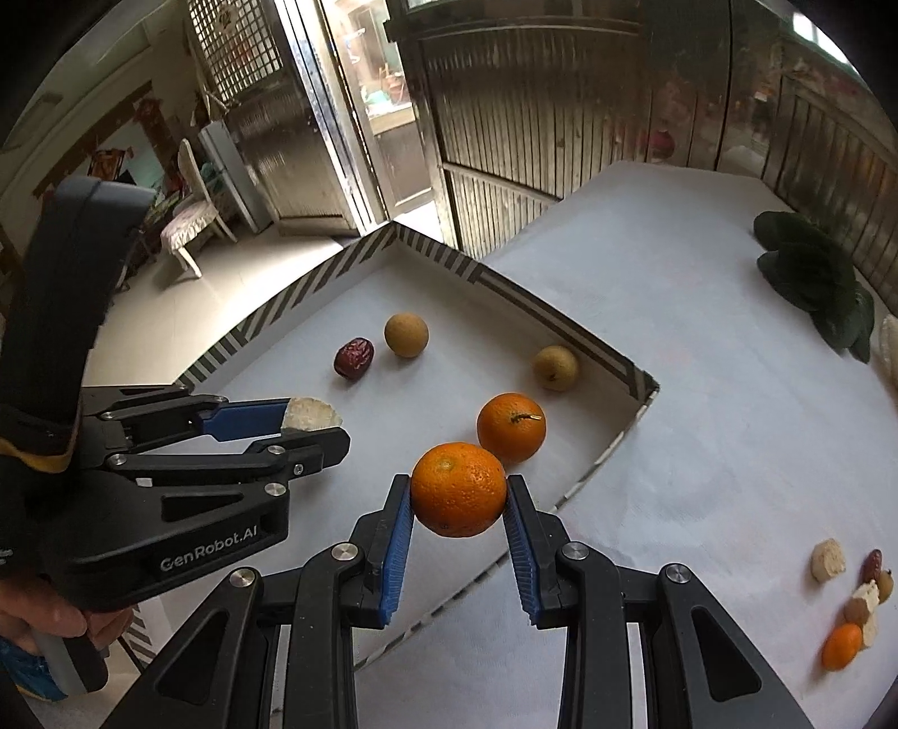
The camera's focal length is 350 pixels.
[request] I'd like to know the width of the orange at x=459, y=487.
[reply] 3.2 centimetres
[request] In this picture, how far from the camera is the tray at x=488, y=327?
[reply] 21.2 centimetres
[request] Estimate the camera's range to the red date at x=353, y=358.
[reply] 20.1 centimetres
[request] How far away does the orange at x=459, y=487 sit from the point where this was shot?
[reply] 10.6 centimetres
